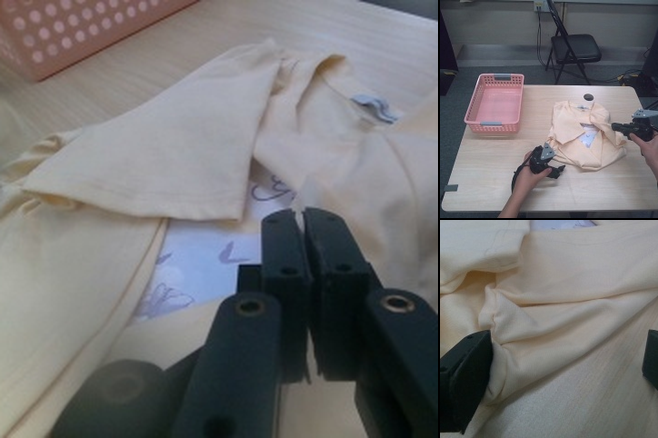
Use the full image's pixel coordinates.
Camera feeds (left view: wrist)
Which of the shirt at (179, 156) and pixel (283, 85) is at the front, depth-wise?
The shirt at (179, 156)

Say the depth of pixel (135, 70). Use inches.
15.2 inches

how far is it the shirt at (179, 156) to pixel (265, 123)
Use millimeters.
64 millimeters

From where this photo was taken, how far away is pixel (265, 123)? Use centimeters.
27.8 centimeters

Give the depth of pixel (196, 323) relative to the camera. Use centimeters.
20.3 centimeters

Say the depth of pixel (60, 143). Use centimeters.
29.6 centimeters

